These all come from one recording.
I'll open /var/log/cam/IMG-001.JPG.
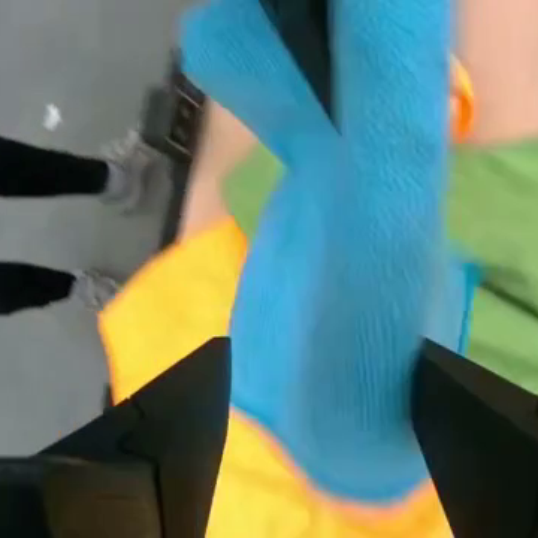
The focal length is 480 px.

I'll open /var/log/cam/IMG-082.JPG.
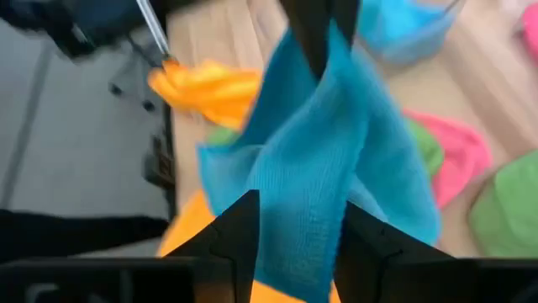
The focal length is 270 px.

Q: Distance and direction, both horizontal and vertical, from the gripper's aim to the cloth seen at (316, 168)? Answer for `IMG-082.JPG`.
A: right 0.6 cm, up 1.9 cm
